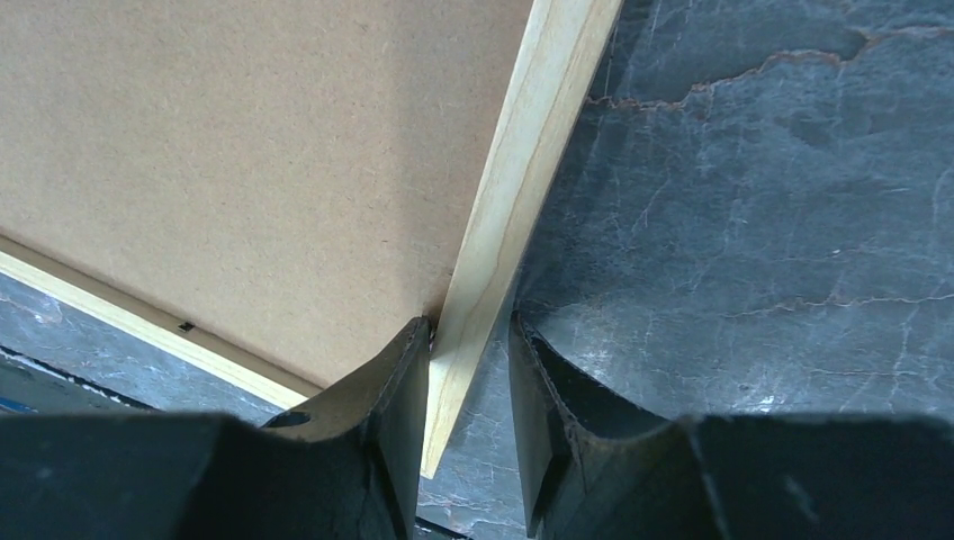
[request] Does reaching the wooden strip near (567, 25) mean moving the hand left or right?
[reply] Right.
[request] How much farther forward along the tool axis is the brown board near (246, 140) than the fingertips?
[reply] ~3.6 centimetres.
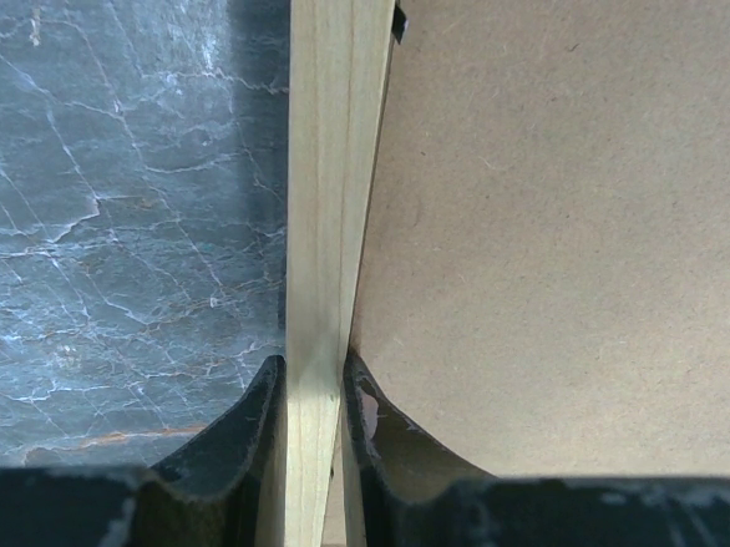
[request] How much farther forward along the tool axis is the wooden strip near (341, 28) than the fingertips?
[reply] ~0.6 centimetres.
